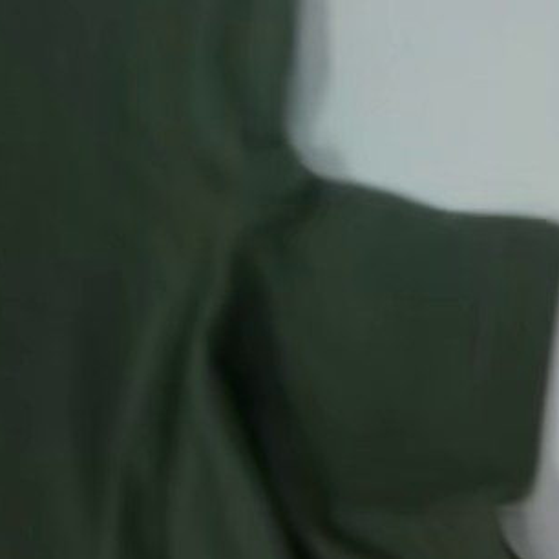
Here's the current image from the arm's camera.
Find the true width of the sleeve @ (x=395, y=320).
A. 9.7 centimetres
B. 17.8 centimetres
A.
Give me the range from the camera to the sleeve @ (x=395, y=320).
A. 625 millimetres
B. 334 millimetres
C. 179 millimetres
B.
